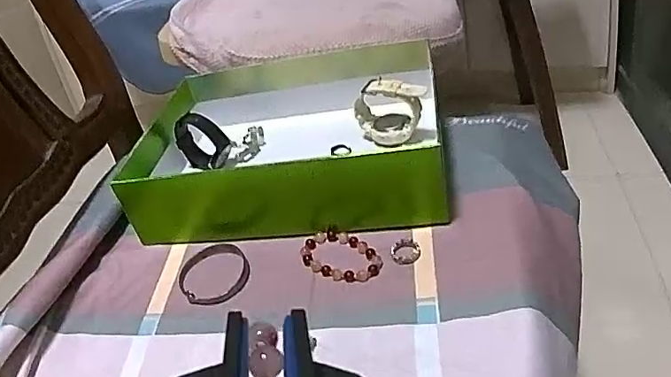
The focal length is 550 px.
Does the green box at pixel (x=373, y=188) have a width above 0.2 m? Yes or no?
Yes.

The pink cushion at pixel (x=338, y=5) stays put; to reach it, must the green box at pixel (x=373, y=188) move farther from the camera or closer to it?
Farther.

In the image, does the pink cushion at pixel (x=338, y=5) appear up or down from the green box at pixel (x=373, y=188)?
Up.

